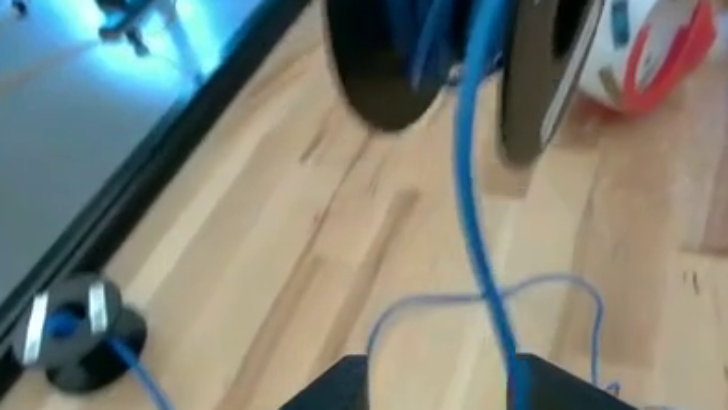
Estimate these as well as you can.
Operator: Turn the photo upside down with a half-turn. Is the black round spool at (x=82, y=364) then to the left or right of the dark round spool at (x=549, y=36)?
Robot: Right.
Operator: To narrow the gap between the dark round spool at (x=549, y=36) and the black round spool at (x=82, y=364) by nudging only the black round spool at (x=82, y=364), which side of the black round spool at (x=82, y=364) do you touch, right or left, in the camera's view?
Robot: Left.
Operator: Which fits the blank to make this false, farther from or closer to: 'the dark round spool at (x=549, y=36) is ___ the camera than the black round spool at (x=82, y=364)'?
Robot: Farther from.
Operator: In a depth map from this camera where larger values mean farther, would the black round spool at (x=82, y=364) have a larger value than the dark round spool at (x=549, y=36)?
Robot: Yes.
